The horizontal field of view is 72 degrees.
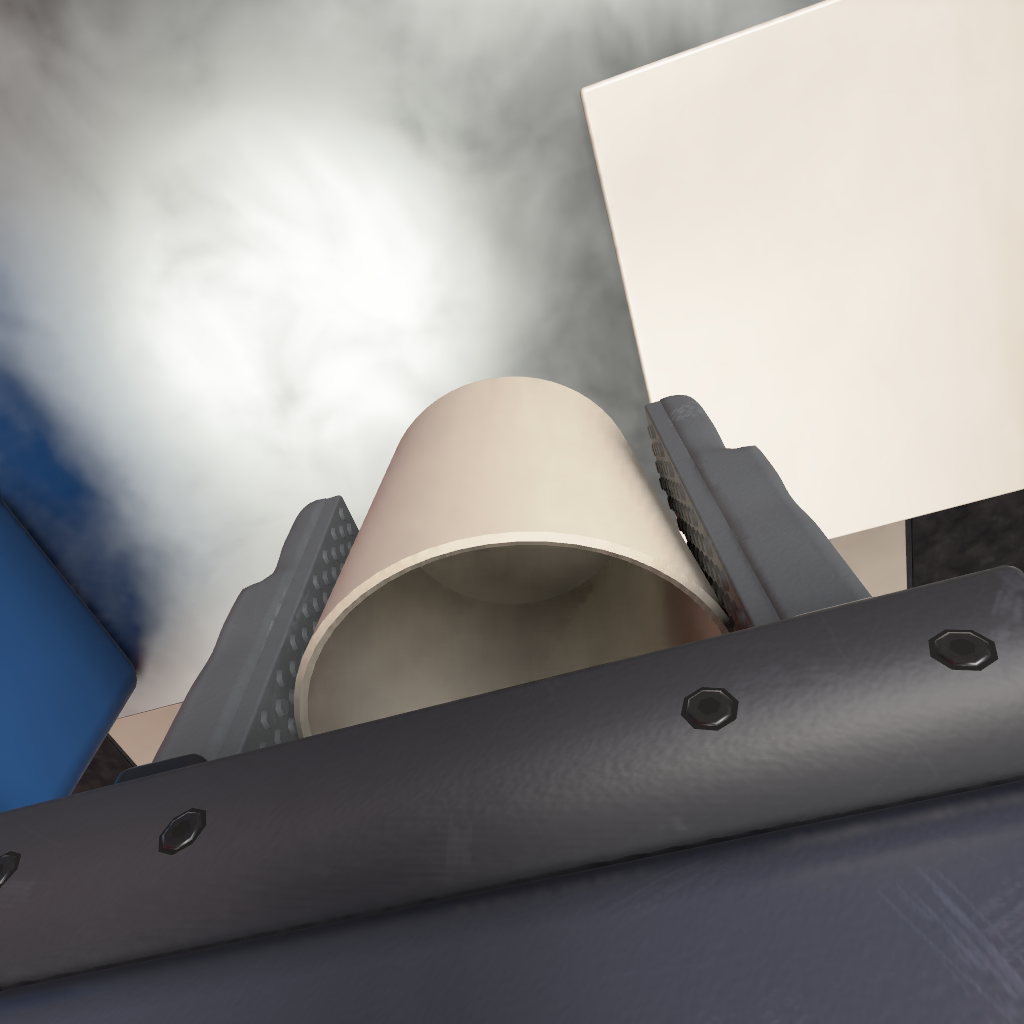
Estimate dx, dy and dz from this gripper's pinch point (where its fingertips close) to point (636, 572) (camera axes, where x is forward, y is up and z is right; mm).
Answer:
(3, -19, 30)

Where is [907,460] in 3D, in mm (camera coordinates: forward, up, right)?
(350, 26, 198)

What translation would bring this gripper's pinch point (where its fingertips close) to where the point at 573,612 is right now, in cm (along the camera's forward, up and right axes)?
(1.5, -3.0, 1.7)

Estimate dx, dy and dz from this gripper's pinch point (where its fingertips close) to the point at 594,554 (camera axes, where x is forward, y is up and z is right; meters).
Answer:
(0.016, -0.016, 0.023)

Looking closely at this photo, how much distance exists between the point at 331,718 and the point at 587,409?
7.9 cm

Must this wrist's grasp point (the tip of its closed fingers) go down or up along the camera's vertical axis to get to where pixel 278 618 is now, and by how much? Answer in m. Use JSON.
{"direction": "down", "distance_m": 0.023}

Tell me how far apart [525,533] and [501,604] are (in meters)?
0.091

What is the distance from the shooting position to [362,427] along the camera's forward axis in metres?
0.339

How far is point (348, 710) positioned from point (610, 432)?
73mm

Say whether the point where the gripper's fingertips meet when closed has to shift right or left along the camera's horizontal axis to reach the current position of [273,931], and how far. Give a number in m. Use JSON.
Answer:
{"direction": "left", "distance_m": 0.017}

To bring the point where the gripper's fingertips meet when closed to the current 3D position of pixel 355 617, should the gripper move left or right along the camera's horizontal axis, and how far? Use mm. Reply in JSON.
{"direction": "left", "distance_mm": 27}

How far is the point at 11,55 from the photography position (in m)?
0.260

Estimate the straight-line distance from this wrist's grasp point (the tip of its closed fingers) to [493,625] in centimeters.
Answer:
3.7

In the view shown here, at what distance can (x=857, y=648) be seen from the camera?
0.060 meters

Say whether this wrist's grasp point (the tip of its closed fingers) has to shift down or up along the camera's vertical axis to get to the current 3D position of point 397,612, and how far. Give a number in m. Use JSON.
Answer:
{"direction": "down", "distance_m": 0.027}

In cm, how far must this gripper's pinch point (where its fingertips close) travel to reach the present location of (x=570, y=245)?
18.1

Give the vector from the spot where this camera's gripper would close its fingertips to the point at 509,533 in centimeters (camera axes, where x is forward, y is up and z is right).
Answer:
(-6.6, -0.8, 0.2)

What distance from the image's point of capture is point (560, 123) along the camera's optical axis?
0.275 metres

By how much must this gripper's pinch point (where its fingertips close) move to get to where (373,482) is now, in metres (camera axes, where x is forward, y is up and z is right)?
(0.198, 0.010, -0.068)

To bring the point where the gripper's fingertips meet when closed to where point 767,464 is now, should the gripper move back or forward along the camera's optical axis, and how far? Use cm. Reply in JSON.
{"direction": "back", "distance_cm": 4.4}
